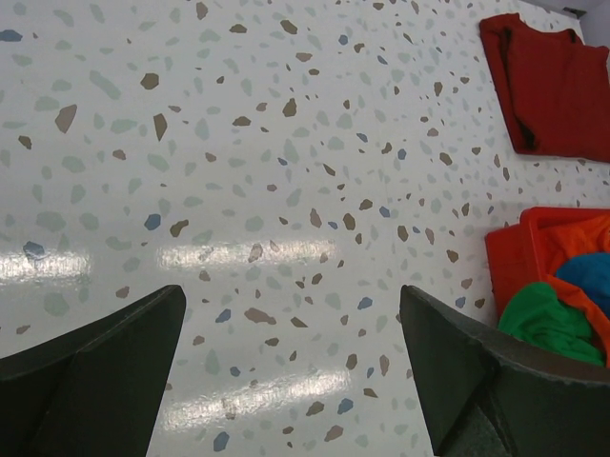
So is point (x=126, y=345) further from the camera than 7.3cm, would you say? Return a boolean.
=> True
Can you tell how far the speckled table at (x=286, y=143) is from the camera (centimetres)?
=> About 39.1cm.
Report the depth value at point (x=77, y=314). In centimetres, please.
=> I'd say 28.6cm.
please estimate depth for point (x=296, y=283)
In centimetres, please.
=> The camera is 36.6cm from point (x=296, y=283).
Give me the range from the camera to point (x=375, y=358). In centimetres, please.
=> Depth: 38.5cm.
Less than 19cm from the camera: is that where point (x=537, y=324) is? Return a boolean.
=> False
